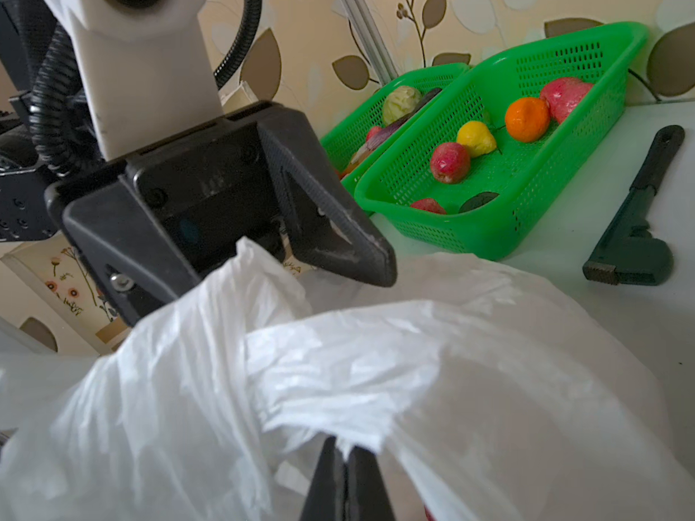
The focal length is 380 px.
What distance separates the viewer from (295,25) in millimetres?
753

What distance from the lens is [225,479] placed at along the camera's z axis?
0.080 m

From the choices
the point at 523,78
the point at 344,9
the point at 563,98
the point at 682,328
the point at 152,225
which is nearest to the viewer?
the point at 152,225

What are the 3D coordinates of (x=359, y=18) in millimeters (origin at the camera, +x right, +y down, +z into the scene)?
(27, -499, 800)

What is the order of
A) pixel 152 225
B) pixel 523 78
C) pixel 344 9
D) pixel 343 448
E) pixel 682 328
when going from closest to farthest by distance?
pixel 343 448
pixel 152 225
pixel 682 328
pixel 523 78
pixel 344 9

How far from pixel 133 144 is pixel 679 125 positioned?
0.538 meters

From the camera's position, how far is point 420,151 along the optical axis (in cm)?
60.4

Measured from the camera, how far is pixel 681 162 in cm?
40.0

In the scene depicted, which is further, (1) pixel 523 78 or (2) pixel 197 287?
(1) pixel 523 78

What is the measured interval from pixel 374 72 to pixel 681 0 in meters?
0.569

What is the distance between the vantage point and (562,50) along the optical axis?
53.7 centimetres

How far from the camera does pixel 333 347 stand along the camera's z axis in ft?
0.255

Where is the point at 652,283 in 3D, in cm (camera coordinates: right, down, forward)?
(26.2, 1.8, 32.5)

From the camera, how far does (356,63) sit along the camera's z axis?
84.4 centimetres

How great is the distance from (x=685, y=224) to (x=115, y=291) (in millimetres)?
458

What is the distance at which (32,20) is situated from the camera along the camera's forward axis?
0.171m

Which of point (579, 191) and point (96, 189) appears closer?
point (96, 189)

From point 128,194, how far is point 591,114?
0.491 meters

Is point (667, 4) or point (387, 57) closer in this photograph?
point (667, 4)

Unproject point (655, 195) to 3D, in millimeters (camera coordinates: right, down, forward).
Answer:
(319, -64, 387)

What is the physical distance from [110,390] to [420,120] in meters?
0.596

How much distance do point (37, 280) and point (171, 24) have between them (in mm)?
436

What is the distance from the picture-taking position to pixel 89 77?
0.399ft
